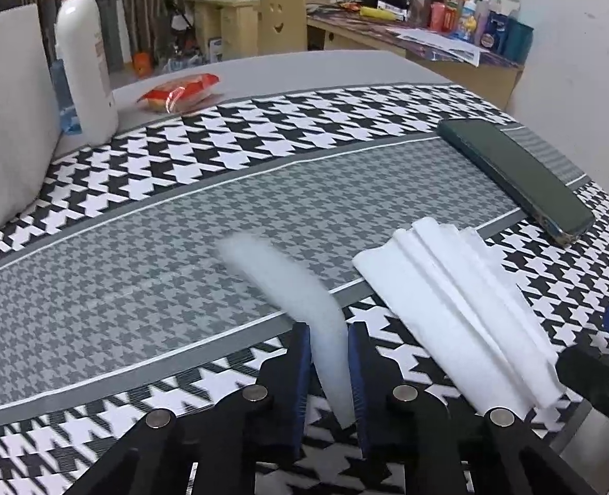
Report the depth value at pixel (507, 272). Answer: In camera coordinates, pixel (507, 272) has a depth of 162 millimetres.
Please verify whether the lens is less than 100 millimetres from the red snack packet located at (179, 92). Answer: no
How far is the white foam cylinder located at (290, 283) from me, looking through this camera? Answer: From the look of it, the white foam cylinder located at (290, 283) is 142 millimetres from the camera.
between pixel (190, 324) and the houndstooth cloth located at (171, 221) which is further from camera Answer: Out of pixel (190, 324) and the houndstooth cloth located at (171, 221), the one further from the camera is the houndstooth cloth located at (171, 221).
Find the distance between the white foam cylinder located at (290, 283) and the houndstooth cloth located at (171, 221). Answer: A straight line from the white foam cylinder located at (290, 283) to the houndstooth cloth located at (171, 221) would be 89 millimetres long.
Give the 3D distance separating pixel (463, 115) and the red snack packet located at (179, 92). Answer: The red snack packet located at (179, 92) lies at a distance from pixel (463, 115) of about 310 millimetres.
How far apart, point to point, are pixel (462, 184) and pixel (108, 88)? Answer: Measured in 3D, the distance from pixel (462, 184) to pixel (108, 88) is 321 millimetres.
